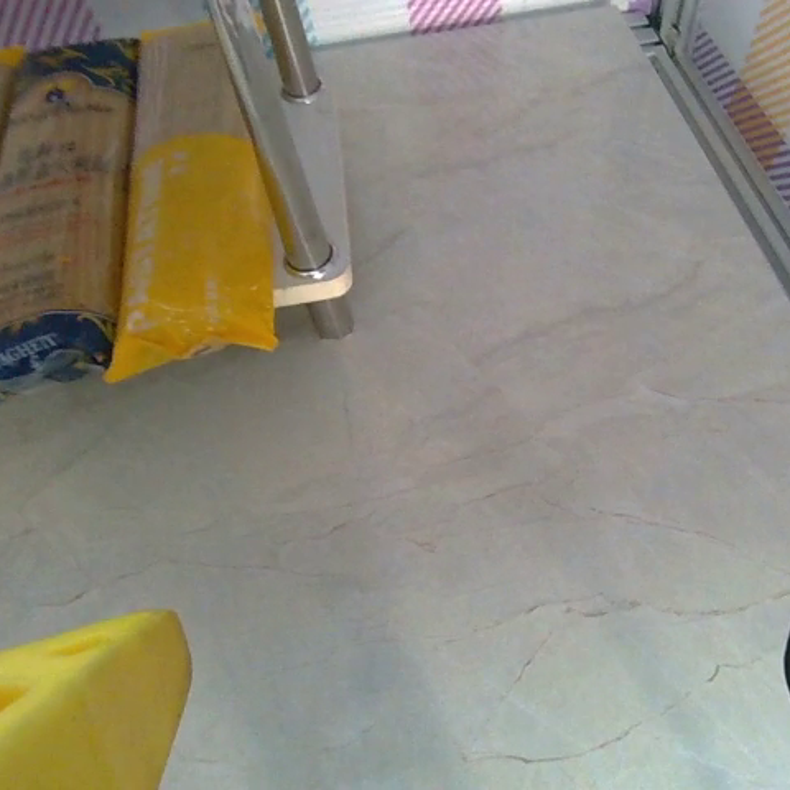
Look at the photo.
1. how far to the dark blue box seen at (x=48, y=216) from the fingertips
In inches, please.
~14.7 inches
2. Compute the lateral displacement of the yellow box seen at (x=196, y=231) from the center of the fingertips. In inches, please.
Left: 5.8 inches
